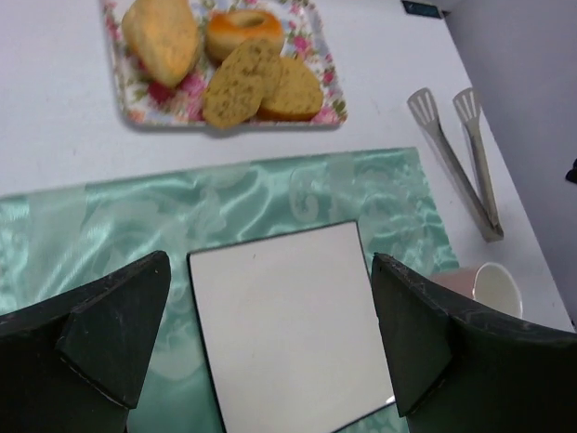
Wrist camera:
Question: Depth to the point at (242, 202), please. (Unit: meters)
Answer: 0.408

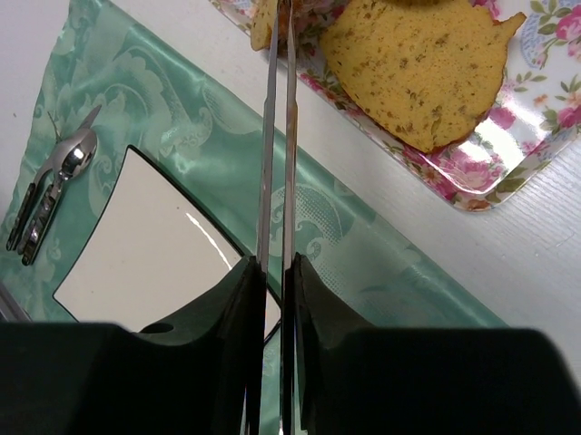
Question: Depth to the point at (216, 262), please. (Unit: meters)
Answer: 0.307

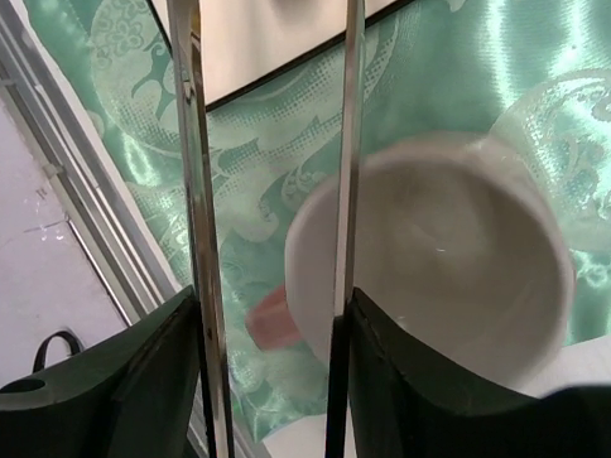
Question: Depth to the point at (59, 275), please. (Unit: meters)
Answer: 0.344

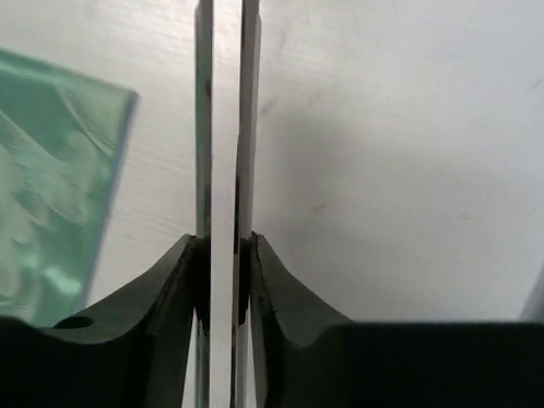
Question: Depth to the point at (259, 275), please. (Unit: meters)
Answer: 0.108

